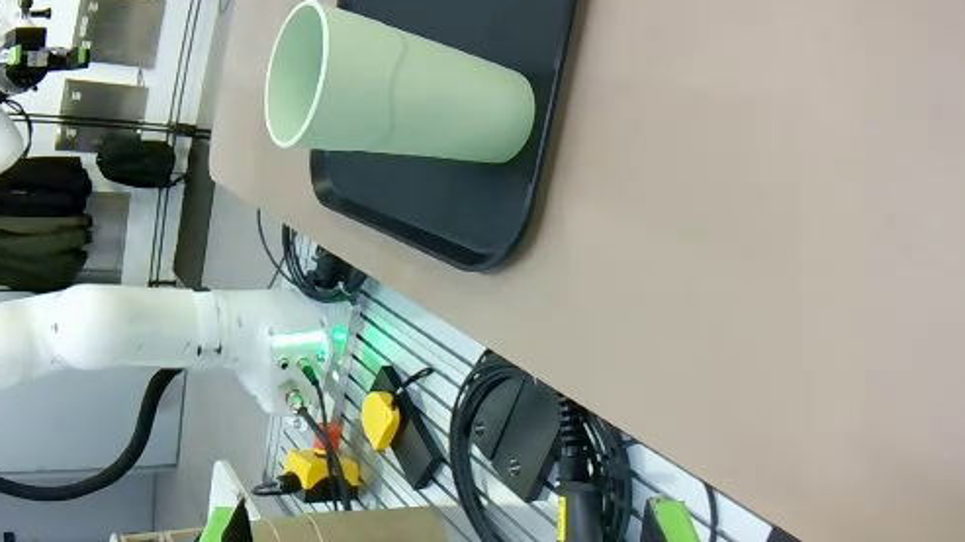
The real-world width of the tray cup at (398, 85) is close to 3.0in.
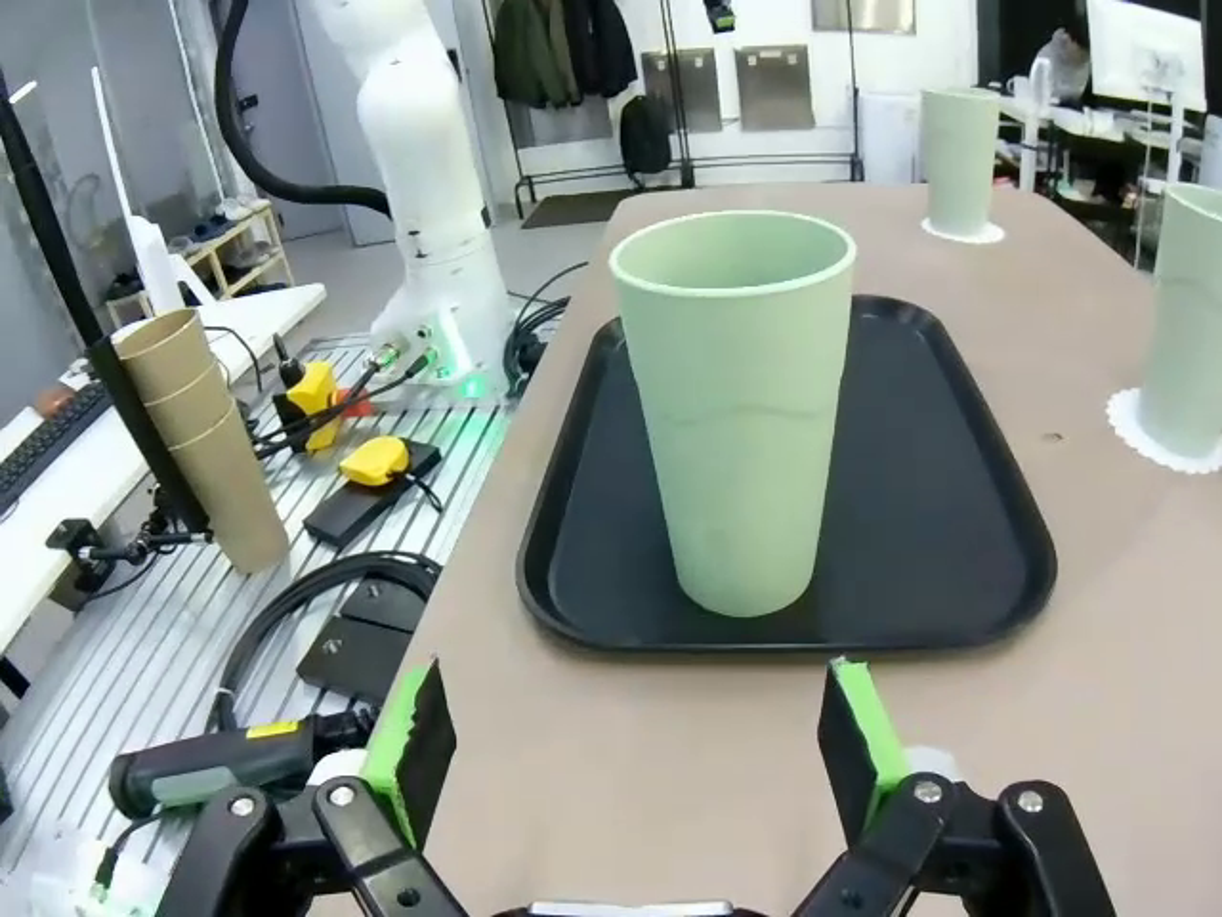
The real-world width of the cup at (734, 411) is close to 2.9in.
